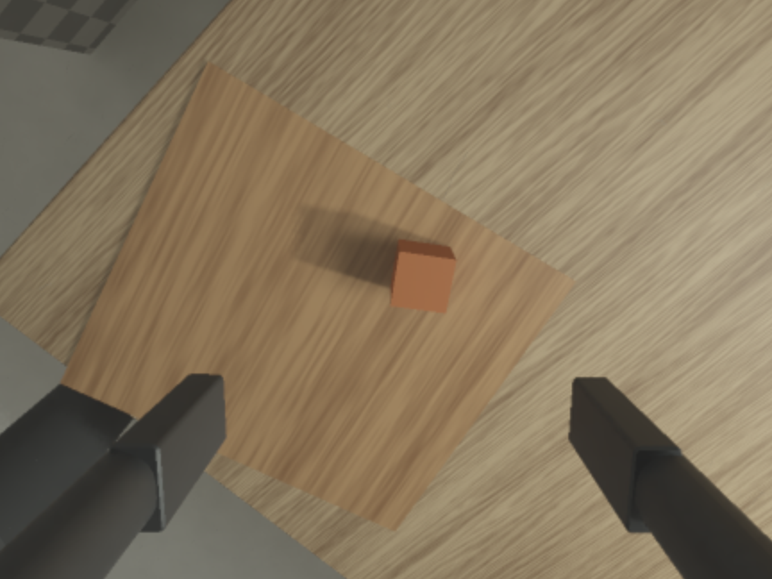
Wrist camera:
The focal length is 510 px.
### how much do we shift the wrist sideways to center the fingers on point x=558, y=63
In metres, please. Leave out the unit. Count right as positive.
+0.10

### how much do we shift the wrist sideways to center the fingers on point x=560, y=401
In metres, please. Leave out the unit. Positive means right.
+0.13

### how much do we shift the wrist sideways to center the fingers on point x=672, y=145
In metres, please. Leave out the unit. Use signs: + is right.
+0.19

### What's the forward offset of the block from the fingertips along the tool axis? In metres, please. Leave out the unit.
0.20

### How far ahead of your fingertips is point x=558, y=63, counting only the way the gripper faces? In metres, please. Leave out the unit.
0.23

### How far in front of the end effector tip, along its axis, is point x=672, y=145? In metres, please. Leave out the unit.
0.23

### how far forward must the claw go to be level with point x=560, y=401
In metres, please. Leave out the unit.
0.26

